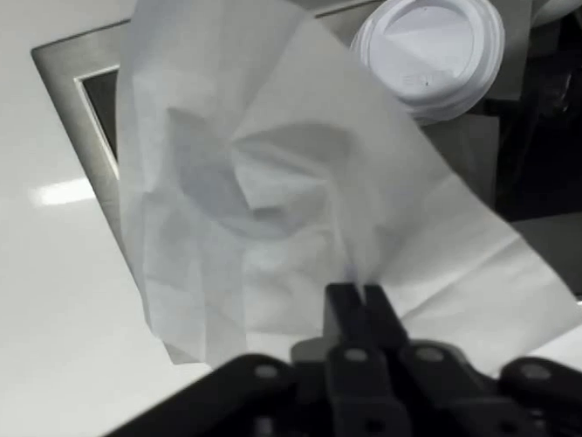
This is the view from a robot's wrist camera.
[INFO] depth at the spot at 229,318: 7.0 inches.
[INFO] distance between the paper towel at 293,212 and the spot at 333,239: 0.5 inches.
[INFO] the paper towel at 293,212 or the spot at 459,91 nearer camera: The paper towel at 293,212.
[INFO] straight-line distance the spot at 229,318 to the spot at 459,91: 12.2 inches.
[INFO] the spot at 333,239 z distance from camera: 6.7 inches.
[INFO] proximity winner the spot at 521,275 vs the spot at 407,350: The spot at 407,350.
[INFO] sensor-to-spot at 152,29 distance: 7.0 inches.
